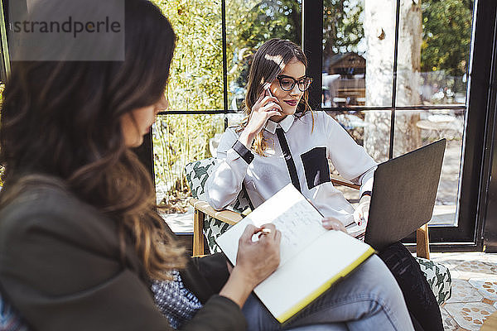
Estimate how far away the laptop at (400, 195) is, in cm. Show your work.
Edges: (445, 139), (365, 242)
Actual span ≈ 42.3 cm
Span in the image = √((445 − 365)² + (242 − 139)²) = 130 px
Focal length ≈ 410 px
Distance = focal length × actual span / span in the image = 410 × 42.3 / 130 = 133.4 cm
